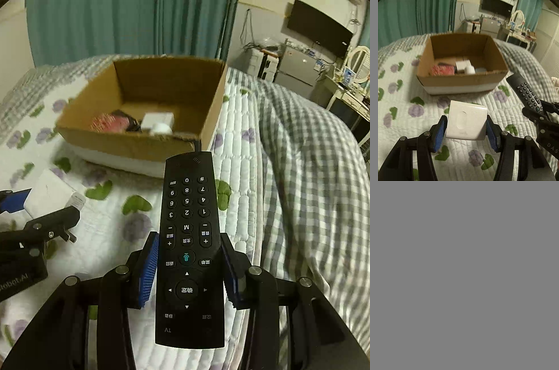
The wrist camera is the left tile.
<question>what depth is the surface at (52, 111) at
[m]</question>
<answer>0.322 metres</answer>
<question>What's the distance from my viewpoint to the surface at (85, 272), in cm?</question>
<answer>18.6 centimetres</answer>
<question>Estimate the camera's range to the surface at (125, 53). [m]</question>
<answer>1.310 metres</answer>
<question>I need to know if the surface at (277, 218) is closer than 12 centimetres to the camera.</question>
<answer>no</answer>
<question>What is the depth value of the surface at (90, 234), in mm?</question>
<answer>219 millimetres</answer>
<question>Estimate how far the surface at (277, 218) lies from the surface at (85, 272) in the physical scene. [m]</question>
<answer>0.264 metres</answer>
